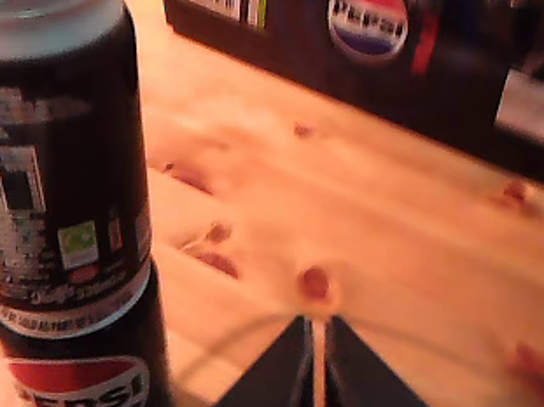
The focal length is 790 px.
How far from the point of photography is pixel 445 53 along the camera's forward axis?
1.601 feet

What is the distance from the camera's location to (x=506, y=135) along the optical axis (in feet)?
1.615

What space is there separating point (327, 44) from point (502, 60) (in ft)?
0.414

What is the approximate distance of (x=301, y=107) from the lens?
560 mm

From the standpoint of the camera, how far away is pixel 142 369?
12.37 inches

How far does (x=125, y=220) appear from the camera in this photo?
26.5 cm

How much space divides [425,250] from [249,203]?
0.366 ft

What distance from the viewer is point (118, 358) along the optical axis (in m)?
0.298

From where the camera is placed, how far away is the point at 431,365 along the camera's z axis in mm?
402

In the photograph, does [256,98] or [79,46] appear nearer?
[79,46]

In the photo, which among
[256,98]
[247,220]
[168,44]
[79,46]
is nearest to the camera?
[79,46]

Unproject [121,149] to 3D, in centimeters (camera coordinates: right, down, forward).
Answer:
(-4.7, -1.7, 24.8)

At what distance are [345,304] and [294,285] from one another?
0.030m

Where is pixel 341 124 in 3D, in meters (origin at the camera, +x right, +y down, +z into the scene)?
(0.049, -0.055, 0.547)

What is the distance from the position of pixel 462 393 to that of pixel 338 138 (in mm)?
207

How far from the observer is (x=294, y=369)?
11.0 centimetres

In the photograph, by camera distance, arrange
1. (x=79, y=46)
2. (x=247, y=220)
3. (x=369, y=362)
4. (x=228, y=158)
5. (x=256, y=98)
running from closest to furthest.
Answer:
(x=369, y=362), (x=79, y=46), (x=247, y=220), (x=228, y=158), (x=256, y=98)

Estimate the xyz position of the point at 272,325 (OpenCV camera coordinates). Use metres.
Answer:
(0.000, 0.064, 0.420)

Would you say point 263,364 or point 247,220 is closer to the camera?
point 263,364

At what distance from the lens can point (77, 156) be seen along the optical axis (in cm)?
23.5

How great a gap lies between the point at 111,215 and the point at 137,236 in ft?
0.071

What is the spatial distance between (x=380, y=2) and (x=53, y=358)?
31.7 centimetres

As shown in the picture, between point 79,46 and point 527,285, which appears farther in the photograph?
point 527,285
